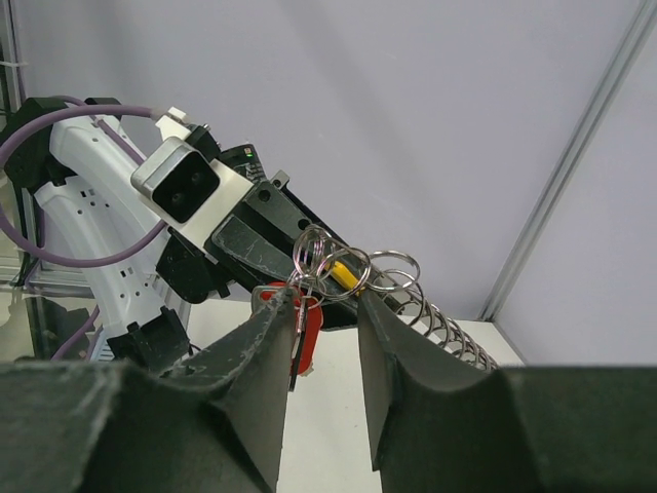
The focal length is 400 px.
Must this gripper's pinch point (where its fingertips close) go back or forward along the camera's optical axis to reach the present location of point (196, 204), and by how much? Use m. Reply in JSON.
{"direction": "forward", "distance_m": 0.110}

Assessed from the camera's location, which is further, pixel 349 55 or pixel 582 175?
pixel 582 175

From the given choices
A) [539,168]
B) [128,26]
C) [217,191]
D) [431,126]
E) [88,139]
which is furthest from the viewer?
[539,168]

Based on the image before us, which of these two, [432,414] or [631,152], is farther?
[631,152]

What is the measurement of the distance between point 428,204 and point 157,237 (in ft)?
1.949

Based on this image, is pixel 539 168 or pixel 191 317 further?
pixel 539 168

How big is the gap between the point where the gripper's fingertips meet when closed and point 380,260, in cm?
74.5

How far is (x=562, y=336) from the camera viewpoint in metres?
0.807

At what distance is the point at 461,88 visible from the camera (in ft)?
2.408

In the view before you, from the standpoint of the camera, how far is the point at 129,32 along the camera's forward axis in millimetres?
604

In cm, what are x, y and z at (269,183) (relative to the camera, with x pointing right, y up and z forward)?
(-3.9, 4.2, 25.7)

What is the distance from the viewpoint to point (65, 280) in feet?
2.422

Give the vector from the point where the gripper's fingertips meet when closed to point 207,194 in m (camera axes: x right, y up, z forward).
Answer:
(-0.079, 0.053, 0.112)

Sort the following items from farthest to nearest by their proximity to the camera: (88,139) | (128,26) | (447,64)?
(447,64) → (128,26) → (88,139)

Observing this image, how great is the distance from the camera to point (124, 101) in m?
0.651

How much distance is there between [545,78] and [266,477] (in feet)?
2.863

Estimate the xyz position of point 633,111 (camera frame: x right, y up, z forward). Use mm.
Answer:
(554, 252, 722)

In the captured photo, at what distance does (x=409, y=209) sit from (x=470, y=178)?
14.2cm

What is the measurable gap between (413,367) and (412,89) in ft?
2.382

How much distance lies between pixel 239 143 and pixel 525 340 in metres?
0.746

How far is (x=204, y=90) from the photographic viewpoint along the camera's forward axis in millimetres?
664

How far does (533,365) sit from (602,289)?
0.749ft

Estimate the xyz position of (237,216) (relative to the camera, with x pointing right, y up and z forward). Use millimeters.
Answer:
(-59, 21, 255)

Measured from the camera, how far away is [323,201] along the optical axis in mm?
802

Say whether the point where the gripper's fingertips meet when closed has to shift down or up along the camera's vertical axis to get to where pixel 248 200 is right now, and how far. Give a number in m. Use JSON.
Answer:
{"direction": "up", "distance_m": 0.048}

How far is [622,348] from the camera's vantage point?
686 millimetres

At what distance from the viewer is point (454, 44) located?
692 mm
